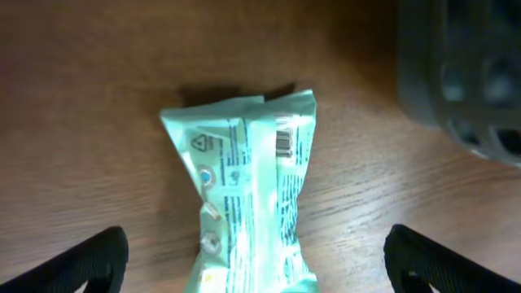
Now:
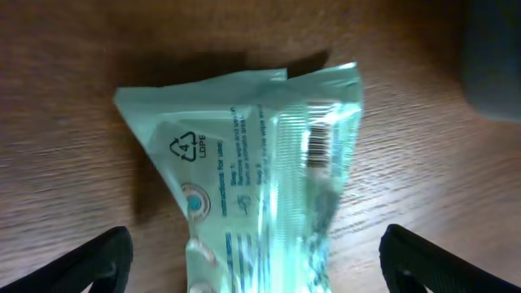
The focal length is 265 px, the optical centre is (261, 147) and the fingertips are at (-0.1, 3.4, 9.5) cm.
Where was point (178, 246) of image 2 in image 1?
[194, 216]
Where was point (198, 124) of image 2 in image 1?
[208, 129]
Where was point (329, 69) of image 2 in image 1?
[294, 95]
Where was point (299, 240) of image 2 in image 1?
[273, 203]
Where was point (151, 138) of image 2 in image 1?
[179, 139]
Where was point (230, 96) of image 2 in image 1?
[228, 112]
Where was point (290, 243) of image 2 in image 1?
[266, 204]
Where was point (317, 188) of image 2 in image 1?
[284, 171]
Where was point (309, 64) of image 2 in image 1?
[281, 92]
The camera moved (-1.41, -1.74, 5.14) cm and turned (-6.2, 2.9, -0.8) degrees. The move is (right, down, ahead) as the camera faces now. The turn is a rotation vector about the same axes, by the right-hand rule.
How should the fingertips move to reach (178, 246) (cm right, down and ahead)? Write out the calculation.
Match in image 1: (194, 216)
Lens distortion: small
Corrected for the turn = (194, 216) rotated by (6.2, -2.9, 0.8) degrees = (180, 186)
Parallax in y = 186 - 246 = -60 px
Pixels from centre = 186 - 147 = 39 px
Depth = (focal length * move down - pixels from centre * move ahead) / parallax = (265 * (-1.74) - 39 * 5.14) / (-60) = (-461.1 - 200.46) / (-60) = -661.56 / (-60) = 11.0 cm
Right of the camera = (x - centre x) * depth / focal length = (178 - 261) * 11.0 / 265 = -3.4 cm
Down from the camera = (y - centre y) * depth / focal length = (246 - 147) * 11.0 / 265 = 4.1 cm
From the fingertips = (right, down, depth) - fingertips = (-3.4, 4.1, 11.0) - (-0.1, 3.4, 9.5) = (-3.3, 0.7, 1.5) cm
Between the fingers? maybe
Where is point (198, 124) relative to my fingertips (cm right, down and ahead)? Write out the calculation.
Match in image 1: (208, 129)
Lens distortion: small
Corrected for the turn = (208, 129) rotated by (6.2, -2.9, 0.8) degrees = (194, 99)
Parallax in y = 99 - 124 = -25 px
Pixels from centre = 99 - 147 = -48 px
Depth = (focal length * move down - pixels from centre * move ahead) / parallax = (265 * (-1.74) - (-48) * 5.14) / (-25) = (-461.1 - (-246.72)) / (-25) = -214.38 / (-25) = 8.6 cm
Right of the camera = (x - centre x) * depth / focal length = (198 - 261) * 8.6 / 265 = -2.0 cm
Down from the camera = (y - centre y) * depth / focal length = (124 - 147) * 8.6 / 265 = -0.7 cm
From the fingertips = (right, down, depth) - fingertips = (-2.0, -0.7, 8.6) - (-0.1, 3.4, 9.5) = (-1.9, -4.1, -0.9) cm
Between the fingers? no
